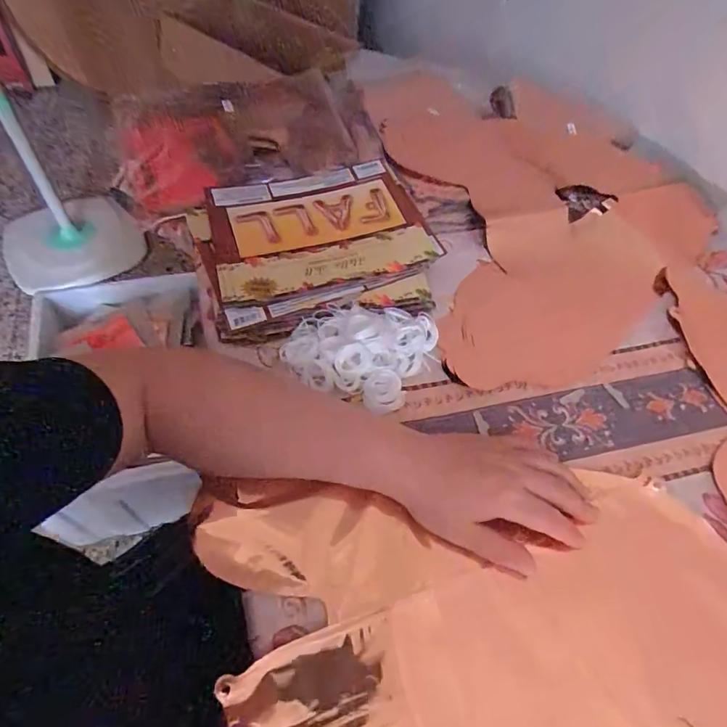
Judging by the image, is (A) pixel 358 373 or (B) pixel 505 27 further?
(B) pixel 505 27

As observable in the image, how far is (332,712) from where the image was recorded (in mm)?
276

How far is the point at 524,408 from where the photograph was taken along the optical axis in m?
0.402

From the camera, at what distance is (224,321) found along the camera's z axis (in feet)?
1.338

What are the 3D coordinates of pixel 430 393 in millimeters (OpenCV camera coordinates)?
(59, 26, 406)

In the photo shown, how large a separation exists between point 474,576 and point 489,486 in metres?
0.064

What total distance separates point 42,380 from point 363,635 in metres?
0.260

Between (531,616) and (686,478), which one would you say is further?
(686,478)

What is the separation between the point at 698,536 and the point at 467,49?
63.6 cm

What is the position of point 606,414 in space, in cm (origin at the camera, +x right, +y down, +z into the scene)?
(21.2, 4.5, 40.4)

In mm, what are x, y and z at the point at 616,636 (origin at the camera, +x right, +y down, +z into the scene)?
(174, 188, 318)

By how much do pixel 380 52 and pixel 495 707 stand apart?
700 mm

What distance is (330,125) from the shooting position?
1.803 ft

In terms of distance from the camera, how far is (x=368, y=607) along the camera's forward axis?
307 mm

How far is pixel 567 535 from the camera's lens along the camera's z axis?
1.096 feet

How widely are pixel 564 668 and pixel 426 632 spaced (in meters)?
0.095

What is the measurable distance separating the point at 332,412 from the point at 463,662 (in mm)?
194

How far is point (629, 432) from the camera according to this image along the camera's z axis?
0.397 metres

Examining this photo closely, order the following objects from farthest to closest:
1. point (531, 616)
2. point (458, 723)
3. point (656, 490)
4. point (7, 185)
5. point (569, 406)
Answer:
point (7, 185) → point (569, 406) → point (656, 490) → point (531, 616) → point (458, 723)

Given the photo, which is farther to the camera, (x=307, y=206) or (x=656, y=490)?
(x=307, y=206)

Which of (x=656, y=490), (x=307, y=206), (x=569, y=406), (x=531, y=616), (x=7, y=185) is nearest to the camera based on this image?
(x=531, y=616)

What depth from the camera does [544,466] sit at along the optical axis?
0.346 metres

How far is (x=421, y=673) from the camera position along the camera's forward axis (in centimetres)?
29.2
